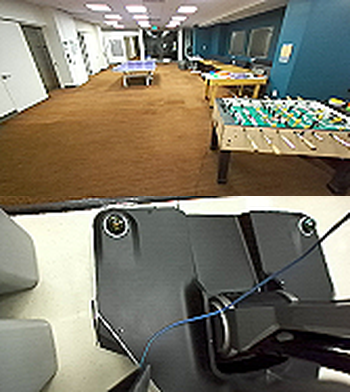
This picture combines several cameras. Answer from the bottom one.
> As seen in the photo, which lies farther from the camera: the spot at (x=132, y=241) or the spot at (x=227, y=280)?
The spot at (x=227, y=280)
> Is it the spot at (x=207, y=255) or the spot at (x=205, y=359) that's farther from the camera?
The spot at (x=207, y=255)
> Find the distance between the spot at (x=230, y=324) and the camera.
36.1 centimeters
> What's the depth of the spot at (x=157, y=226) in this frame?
45.1 centimeters
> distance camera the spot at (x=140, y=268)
42.7 centimeters
